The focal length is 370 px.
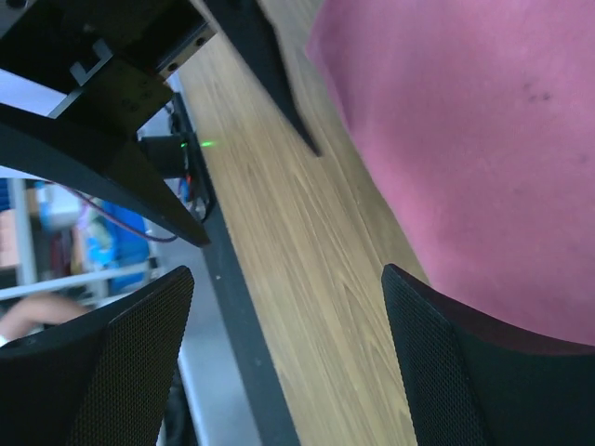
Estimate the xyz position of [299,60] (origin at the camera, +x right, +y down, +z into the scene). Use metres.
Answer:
(0.000, -0.122, 0.270)

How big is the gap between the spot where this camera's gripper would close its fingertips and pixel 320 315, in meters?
0.167

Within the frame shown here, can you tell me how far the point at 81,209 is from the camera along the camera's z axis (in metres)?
2.029

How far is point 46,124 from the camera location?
0.152 m

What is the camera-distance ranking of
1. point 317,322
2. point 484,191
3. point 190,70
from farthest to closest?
point 190,70
point 317,322
point 484,191

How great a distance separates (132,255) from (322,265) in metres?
1.884

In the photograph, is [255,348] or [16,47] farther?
[255,348]

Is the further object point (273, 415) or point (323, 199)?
point (273, 415)

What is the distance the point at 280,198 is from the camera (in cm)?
33.1

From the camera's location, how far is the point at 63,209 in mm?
2019

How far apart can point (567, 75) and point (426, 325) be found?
10.6 centimetres

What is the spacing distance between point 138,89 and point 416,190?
150mm

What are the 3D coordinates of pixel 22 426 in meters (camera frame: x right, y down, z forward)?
(-0.048, 0.035, 0.063)

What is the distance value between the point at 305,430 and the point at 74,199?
7.043 ft

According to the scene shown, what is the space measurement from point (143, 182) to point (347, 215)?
5.16 inches

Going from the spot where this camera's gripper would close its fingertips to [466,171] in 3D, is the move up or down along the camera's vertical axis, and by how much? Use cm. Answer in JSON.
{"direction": "up", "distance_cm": 4.4}

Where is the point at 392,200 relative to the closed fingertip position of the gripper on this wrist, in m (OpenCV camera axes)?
(0.058, -0.034, 0.057)

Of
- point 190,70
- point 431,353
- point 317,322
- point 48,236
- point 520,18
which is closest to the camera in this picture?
point 431,353

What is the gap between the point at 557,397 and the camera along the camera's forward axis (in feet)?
0.172

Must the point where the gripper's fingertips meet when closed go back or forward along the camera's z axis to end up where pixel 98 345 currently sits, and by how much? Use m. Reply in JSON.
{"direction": "back", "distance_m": 0.067}

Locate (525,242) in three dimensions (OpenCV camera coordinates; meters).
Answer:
(0.095, 0.007, 0.152)

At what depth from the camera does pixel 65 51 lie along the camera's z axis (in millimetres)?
152

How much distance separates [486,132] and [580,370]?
0.134 m

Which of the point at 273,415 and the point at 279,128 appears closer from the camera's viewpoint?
the point at 279,128

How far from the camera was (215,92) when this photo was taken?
424 mm

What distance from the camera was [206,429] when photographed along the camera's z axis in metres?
0.767

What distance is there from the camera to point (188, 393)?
0.875 meters
